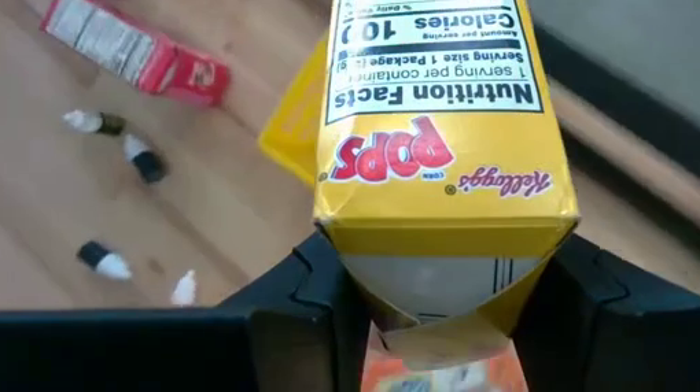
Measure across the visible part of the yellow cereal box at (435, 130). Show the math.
Real size ≈ 3.6 cm
Edges: (320, 130), (557, 130)
Apparent size = 557 − 320 = 237 px
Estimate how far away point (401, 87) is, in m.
0.072
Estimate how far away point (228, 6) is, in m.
0.399
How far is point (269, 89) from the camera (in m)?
0.381
